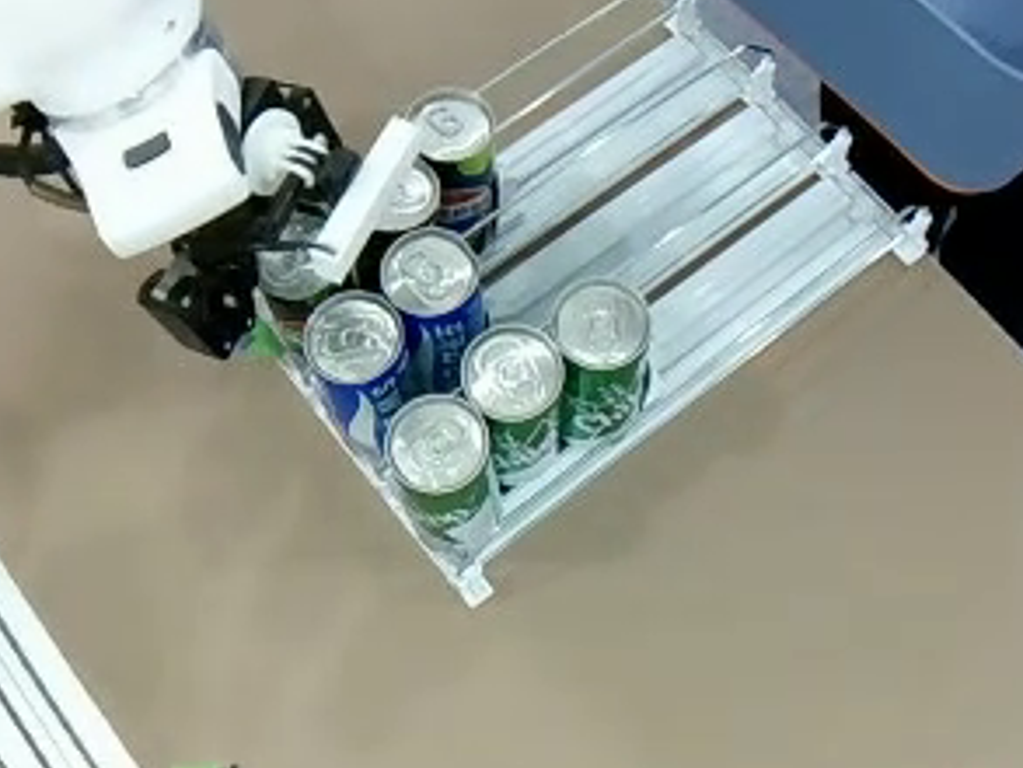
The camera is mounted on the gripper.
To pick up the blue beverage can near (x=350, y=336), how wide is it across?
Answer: roughly 4.9cm
